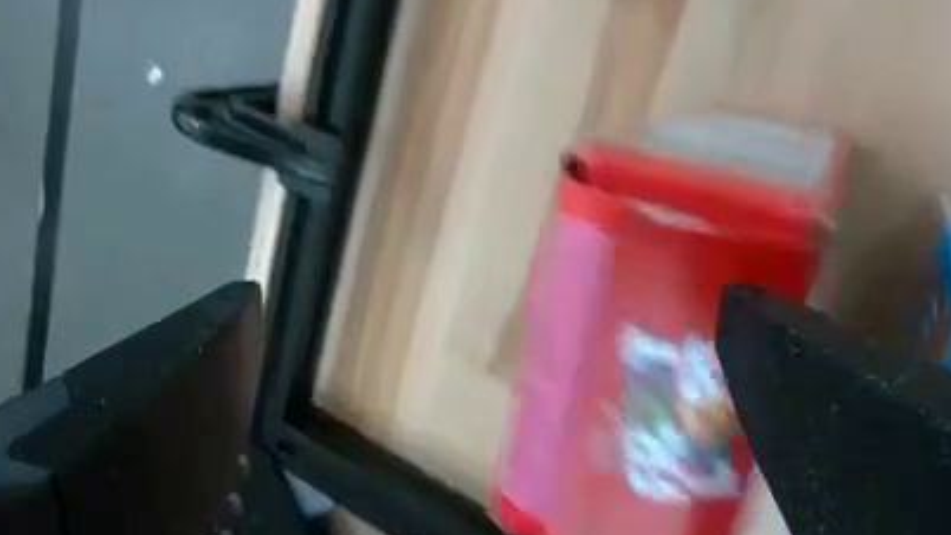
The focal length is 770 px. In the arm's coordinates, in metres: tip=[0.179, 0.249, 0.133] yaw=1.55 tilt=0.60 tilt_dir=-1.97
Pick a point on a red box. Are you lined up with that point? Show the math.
Red box: pixel (696, 211)
Going straight down, the gripper lands at: (548, 292)
Gap right in the image ≈ 0.023 m
Gap up in the image ≈ 0.014 m
Image right, in the arm's axes = (cos(yaw), sin(yaw)) = (cos(1.55), sin(1.55)) = (0.021, 1.000)
Image up, in the arm's axes = (-sin(yaw), cos(yaw)) = (-1.000, 0.021)
Move = gap right * image right + gap up * image up = 0.023 * (0.021, 1.000) + 0.014 * (-1.000, 0.021) = (-0.014, 0.023) m
Target = tip + move = (0.179, 0.249) + (-0.014, 0.023) = (0.165, 0.272) m
Length of the move = sqrt((-0.014)^2 + 0.023^2) = 0.027 m
Lined up (within 0.02 m)? 0.027 >= 0.02, so no
